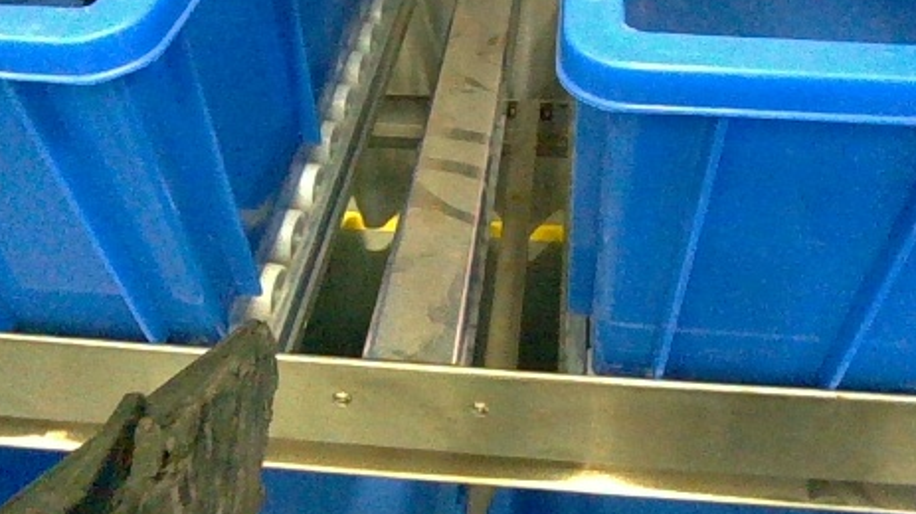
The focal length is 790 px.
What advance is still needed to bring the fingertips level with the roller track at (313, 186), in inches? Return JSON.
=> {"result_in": 10.1}
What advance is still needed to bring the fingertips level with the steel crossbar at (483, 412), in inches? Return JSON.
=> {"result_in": 5.3}
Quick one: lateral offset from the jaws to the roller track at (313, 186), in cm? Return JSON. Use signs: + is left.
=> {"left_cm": 11.1}
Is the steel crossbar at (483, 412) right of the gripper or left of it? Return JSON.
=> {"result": "left"}
